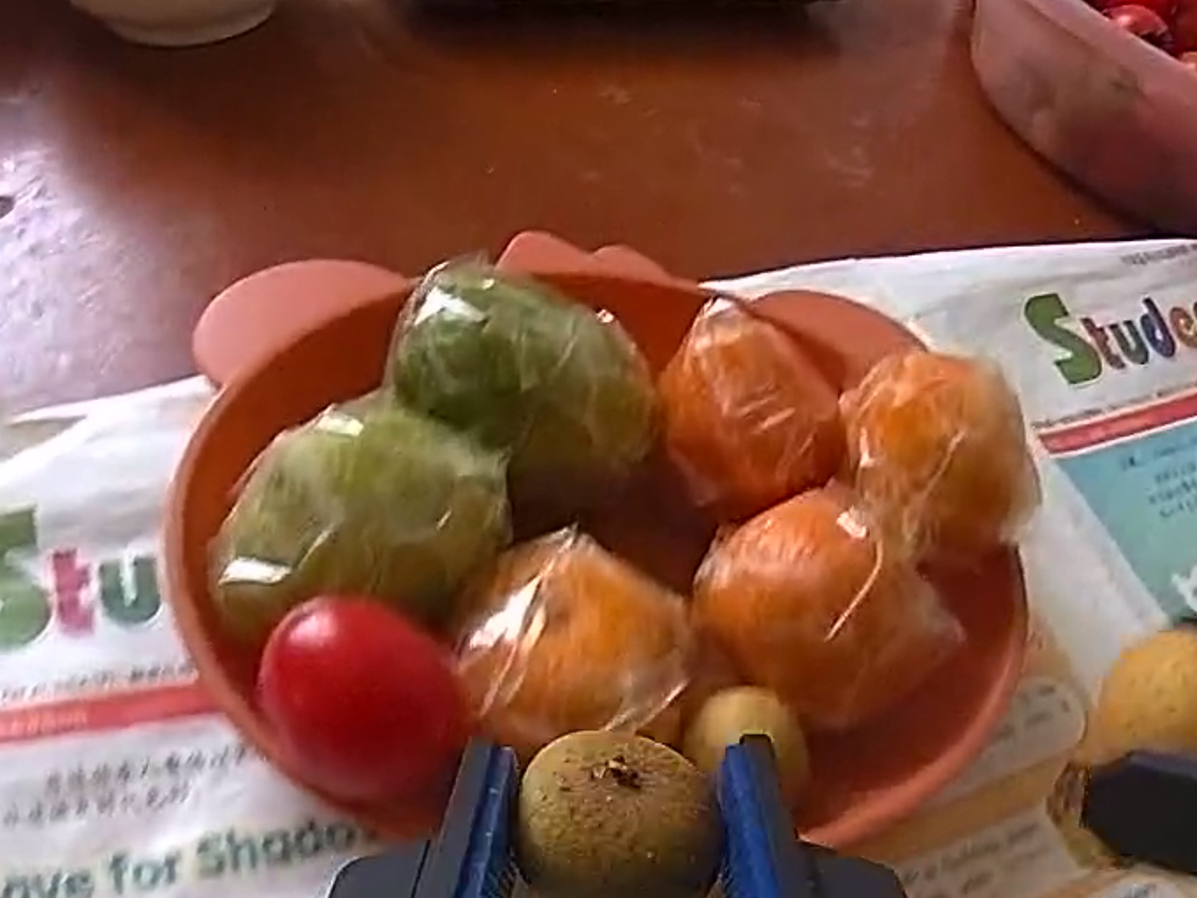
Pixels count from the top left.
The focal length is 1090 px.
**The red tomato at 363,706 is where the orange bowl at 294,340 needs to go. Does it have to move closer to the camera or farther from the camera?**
Closer.

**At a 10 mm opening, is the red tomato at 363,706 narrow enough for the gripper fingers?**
No.

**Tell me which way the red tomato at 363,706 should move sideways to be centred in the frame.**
Right.

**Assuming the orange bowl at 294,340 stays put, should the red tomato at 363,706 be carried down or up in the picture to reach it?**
Up.

